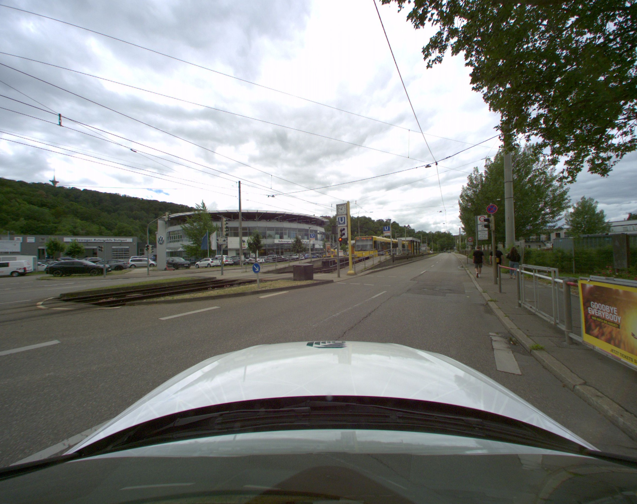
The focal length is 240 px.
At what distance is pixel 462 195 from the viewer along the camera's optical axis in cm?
2753

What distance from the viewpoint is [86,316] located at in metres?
5.60

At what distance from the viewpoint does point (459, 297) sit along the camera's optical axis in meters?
7.70

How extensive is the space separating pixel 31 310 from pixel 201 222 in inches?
1906

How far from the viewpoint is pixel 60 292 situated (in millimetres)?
10337

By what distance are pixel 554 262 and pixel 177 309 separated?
19.1 meters

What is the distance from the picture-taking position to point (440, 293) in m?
8.56

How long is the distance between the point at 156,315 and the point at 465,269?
2290cm

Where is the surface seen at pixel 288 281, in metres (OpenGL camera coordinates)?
(-1.60, -1.45, -11.17)

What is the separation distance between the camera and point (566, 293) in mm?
3698

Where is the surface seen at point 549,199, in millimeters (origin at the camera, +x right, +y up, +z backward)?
(20504, 4517, -21535)

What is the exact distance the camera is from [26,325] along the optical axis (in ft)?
16.0

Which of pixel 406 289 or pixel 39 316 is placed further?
pixel 406 289

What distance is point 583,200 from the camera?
42.4m

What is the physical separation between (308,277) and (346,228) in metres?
5.22

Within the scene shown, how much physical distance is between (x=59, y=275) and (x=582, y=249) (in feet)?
136

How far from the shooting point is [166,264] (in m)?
29.1

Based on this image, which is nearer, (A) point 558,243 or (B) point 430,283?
(B) point 430,283

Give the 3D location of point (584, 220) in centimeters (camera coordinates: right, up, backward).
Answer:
(4633, 521, -4228)

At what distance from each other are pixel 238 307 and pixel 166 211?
21297 millimetres

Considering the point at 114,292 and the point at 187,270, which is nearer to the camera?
the point at 114,292

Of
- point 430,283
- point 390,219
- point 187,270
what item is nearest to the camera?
point 430,283

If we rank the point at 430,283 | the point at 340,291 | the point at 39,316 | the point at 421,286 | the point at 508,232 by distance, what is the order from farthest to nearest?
1. the point at 508,232
2. the point at 430,283
3. the point at 421,286
4. the point at 340,291
5. the point at 39,316
